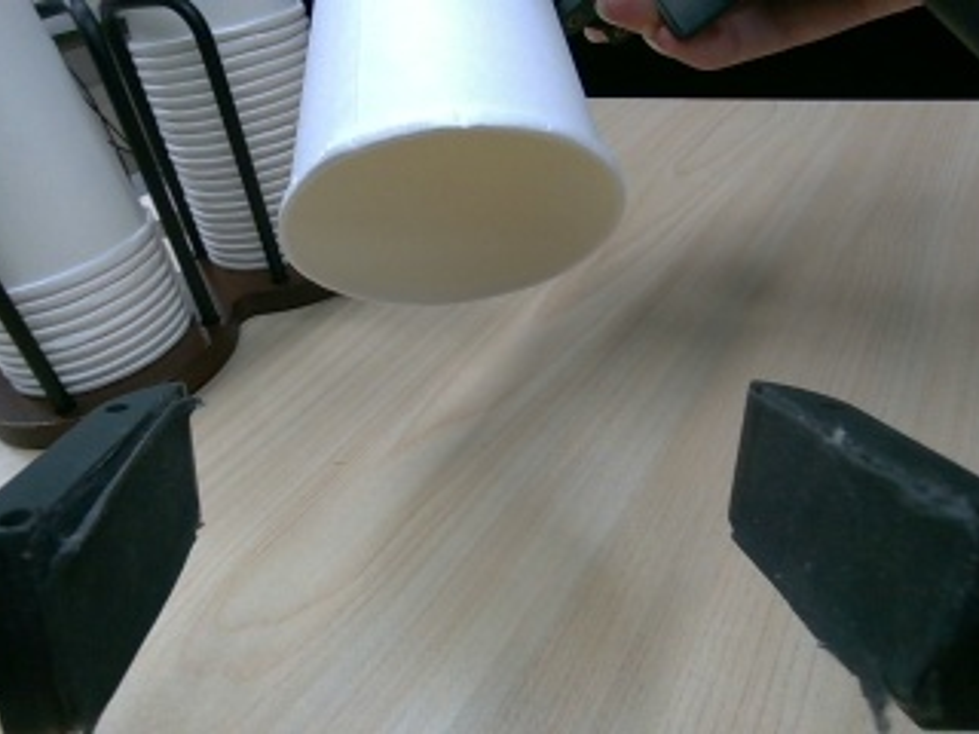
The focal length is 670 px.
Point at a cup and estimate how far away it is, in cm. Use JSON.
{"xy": [454, 194], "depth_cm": 14.1}
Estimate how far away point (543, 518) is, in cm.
17.7
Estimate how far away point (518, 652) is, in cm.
14.7
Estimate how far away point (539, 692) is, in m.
0.139
